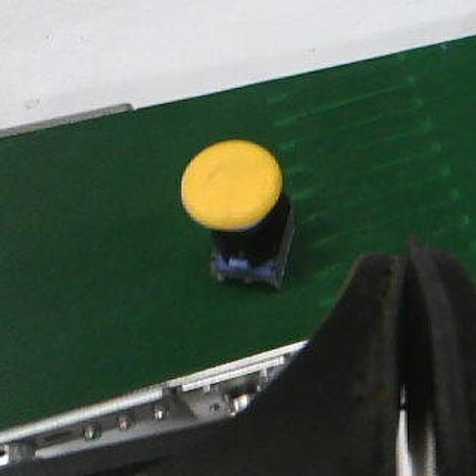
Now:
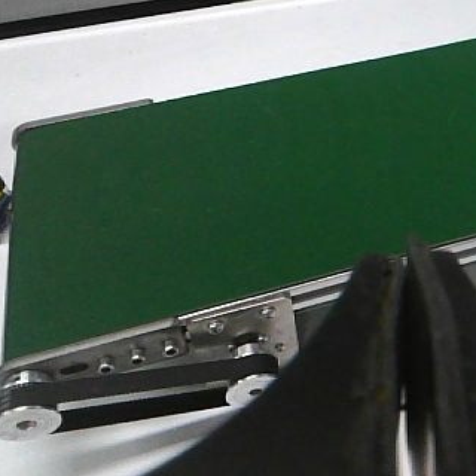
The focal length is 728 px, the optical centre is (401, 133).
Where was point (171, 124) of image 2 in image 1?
[153, 133]
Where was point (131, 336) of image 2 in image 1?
[118, 408]
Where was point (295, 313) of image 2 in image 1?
hidden
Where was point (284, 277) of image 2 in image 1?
[284, 336]
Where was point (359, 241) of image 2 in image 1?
hidden
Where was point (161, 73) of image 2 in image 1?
[141, 36]
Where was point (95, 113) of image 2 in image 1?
[67, 119]
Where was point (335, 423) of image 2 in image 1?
on the gripper
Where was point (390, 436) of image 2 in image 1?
on the gripper
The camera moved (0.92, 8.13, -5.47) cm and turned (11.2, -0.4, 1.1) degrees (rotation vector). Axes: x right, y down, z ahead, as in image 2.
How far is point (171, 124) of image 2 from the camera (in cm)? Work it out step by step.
Same point in image 1: (153, 133)
Lens distortion: small
Corrected for the turn = (153, 133) rotated by (-11.2, 0.4, -1.1) degrees = (155, 282)
Shift in y = 282 − 124 = 158 px
Pixels from centre = 282 − 133 = 149 px
Depth = (focal length × move down − pixels from centre × move ahead) / shift = (728 × 8.13 − 149 × (-5.47)) / 158 = (5918.64 − (-815.03)) / 158 = 6733.67 / 158 = 42.6 cm
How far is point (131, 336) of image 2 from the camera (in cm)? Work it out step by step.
Same point in image 1: (118, 408)
Lens distortion: small
Corrected for the turn = (118, 408) rotated by (-11.2, 0.4, -1.1) degrees = (103, 591)
Shift in y = 591 − 336 = 255 px
Pixels from centre = 591 − 133 = 458 px
Depth = (focal length × move down − pixels from centre × move ahead) / shift = (728 × 8.13 − 458 × (-5.47)) / 255 = (5918.64 − (-2505.26)) / 255 = 8423.9 / 255 = 33.0 cm
